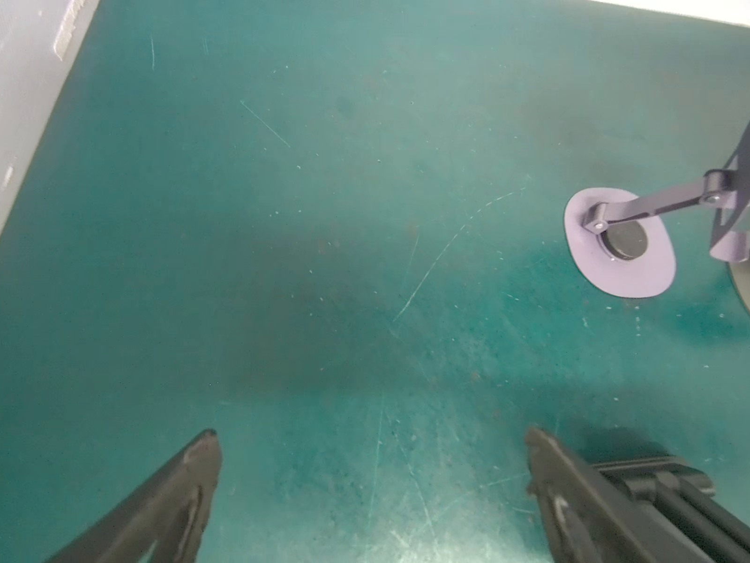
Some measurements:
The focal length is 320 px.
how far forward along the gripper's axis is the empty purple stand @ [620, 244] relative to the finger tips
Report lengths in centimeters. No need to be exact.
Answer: approximately 15 cm
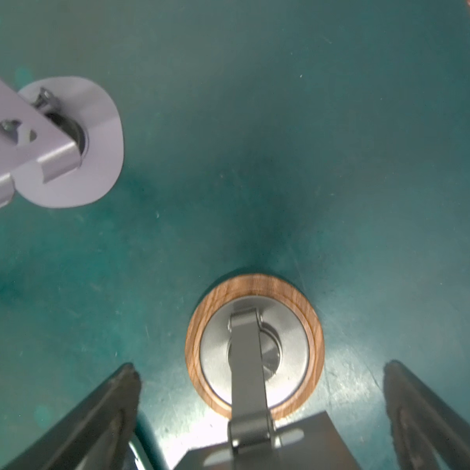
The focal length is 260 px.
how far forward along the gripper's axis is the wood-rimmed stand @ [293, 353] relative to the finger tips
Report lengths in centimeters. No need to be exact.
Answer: approximately 6 cm
